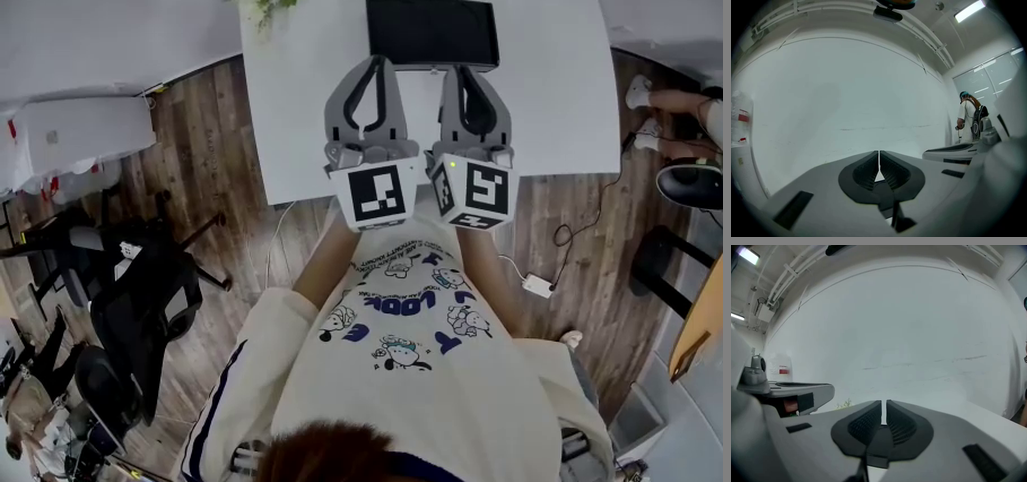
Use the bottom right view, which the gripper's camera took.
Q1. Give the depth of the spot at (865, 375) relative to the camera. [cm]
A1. Somewhere near 52.7 centimeters.

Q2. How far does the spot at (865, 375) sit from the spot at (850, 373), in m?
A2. The distance is about 0.111 meters.

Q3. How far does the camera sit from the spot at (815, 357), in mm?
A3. 648 millimeters from the camera.

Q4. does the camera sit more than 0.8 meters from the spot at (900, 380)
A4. no

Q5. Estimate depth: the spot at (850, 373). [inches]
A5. I'd say 21.7 inches.

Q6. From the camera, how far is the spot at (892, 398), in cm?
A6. 48.0 centimeters or so.

